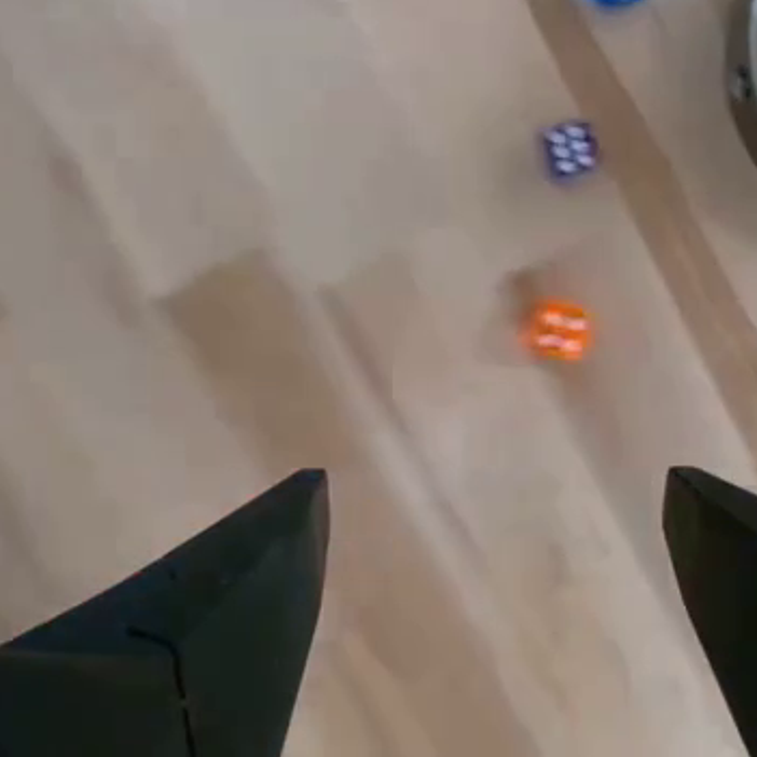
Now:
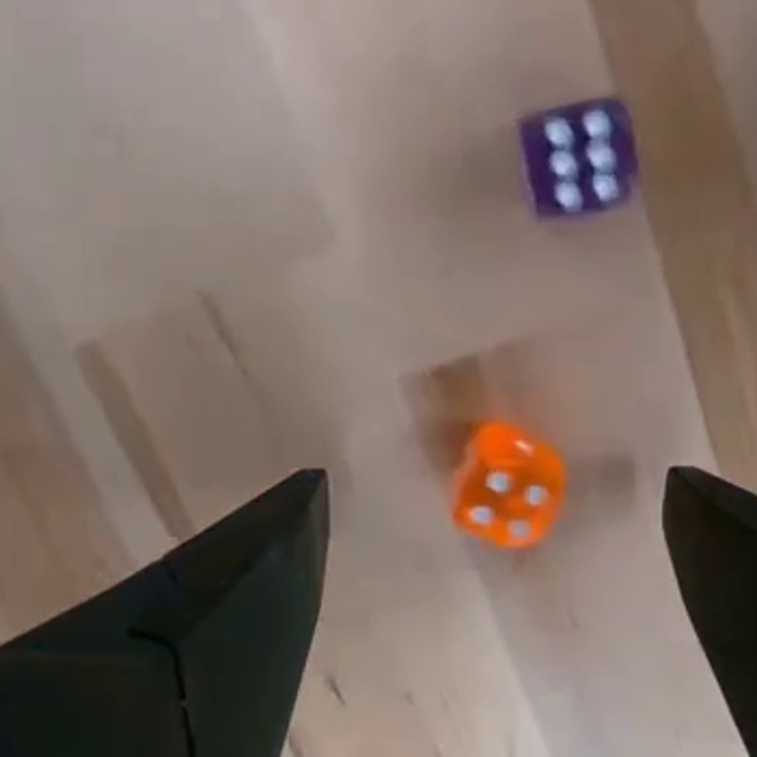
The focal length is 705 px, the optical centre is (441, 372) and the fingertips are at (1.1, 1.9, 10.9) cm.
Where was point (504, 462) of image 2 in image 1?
[556, 316]
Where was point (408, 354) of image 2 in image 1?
[496, 269]
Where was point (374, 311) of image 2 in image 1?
[475, 247]
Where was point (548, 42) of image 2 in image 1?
[543, 93]
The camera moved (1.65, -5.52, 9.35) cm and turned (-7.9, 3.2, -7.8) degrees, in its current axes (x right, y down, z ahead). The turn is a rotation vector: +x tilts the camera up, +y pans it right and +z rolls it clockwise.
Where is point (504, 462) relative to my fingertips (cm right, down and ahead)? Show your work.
In image 1: (556, 316)
Lens distortion: small
With the camera's turn undone = (556, 316) rotated by (7.9, -3.2, 7.8) degrees = (531, 231)
Shift in y = 231 - 462 = -231 px
Pixels from centre = 231 - 372 = -141 px
Depth = (focal length * move down - pixels from centre * move ahead) / shift = (705 * (-5.52) - (-141) * 9.35) / (-231) = (-3891.6 - (-1318.35)) / (-231) = -2573.25 / (-231) = 11.1 cm
Right of the camera = (x - centre x) * depth / focal length = (504 - 441) * 11.1 / 705 = 1.0 cm
Down from the camera = (y - centre y) * depth / focal length = (462 - 372) * 11.1 / 705 = 1.4 cm
From the fingertips = (right, down, depth) - fingertips = (1.0, 1.4, 11.1) - (1.1, 1.9, 10.9) = (-0.1, -0.5, 0.2) cm
If I closed now, would that point be between the fingertips? yes
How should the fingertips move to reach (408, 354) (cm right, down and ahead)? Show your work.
In image 1: (496, 269)
Lens distortion: small
With the camera's turn undone = (496, 269) rotated by (7.9, -3.2, 7.8) degrees = (478, 174)
Shift in y = 174 - 354 = -180 px
Pixels from centre = 174 - 372 = -198 px
Depth = (focal length * move down - pixels from centre * move ahead) / shift = (705 * (-5.52) - (-198) * 9.35) / (-180) = (-3891.6 - (-1851.3)) / (-180) = -2040.3 / (-180) = 11.3 cm
Right of the camera = (x - centre x) * depth / focal length = (408 - 441) * 11.3 / 705 = -0.5 cm
Down from the camera = (y - centre y) * depth / focal length = (354 - 372) * 11.3 / 705 = -0.3 cm
From the fingertips = (right, down, depth) - fingertips = (-0.5, -0.3, 11.3) - (1.1, 1.9, 10.9) = (-1.6, -2.2, 0.4) cm
If I closed now, would that point be between the fingertips? no
